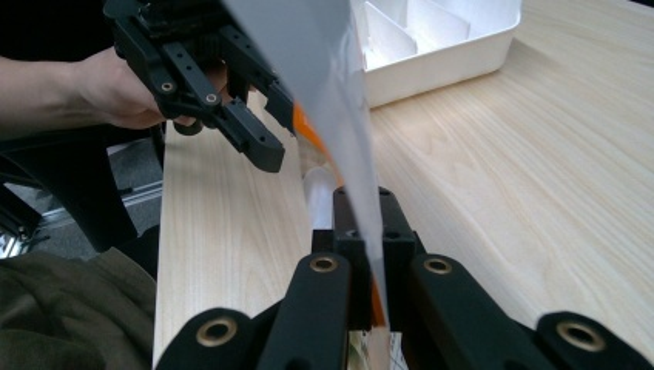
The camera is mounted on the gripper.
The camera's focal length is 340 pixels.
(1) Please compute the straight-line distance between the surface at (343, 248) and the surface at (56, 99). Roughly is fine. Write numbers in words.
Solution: two hundred ninety-nine millimetres
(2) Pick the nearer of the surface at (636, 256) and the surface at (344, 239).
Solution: the surface at (344, 239)
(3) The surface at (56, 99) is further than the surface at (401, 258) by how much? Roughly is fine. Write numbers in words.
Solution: one hundred eighty-seven millimetres
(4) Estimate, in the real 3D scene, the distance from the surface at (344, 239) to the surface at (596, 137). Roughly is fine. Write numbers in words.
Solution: two hundred ninety-six millimetres
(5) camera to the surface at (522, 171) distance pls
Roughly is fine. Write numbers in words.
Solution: two hundred sixty-one millimetres
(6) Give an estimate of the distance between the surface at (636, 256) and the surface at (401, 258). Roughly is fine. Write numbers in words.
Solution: two hundred thirteen millimetres
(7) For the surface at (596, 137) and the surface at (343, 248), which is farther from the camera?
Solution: the surface at (596, 137)
